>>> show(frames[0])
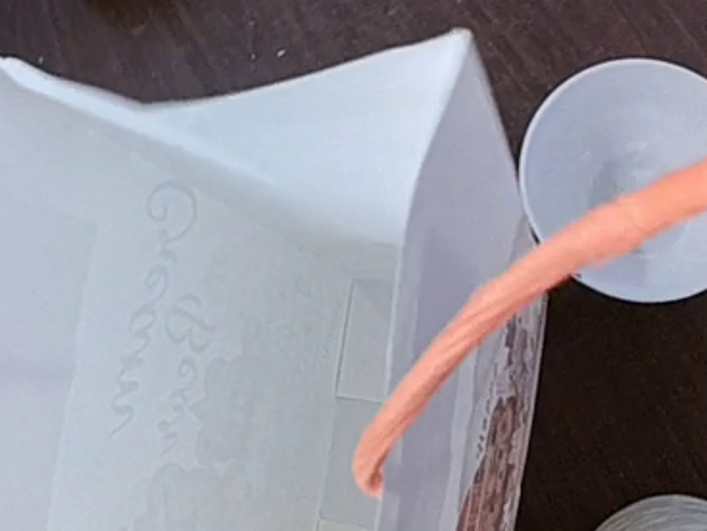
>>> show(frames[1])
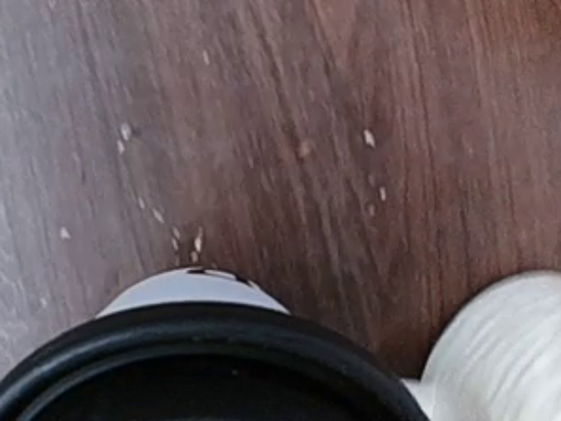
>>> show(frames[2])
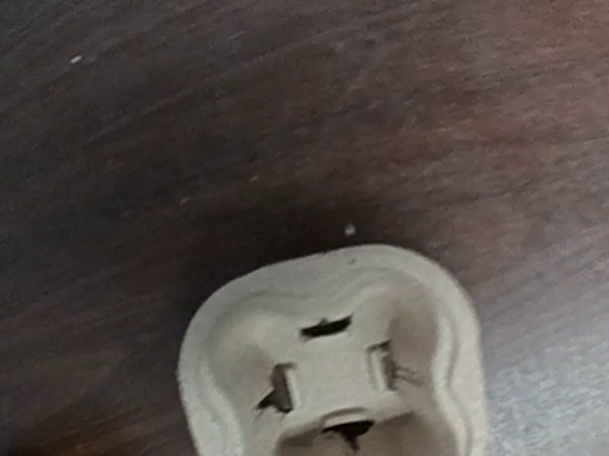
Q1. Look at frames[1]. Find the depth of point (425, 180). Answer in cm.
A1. roughly 24.6 cm

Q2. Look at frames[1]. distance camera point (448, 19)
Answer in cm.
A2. roughly 23.9 cm

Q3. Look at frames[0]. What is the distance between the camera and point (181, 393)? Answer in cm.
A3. roughly 21.4 cm

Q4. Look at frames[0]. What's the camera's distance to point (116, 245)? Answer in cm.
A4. roughly 17.8 cm

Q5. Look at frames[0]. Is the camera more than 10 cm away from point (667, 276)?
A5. yes

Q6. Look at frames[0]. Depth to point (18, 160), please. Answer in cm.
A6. roughly 14.4 cm

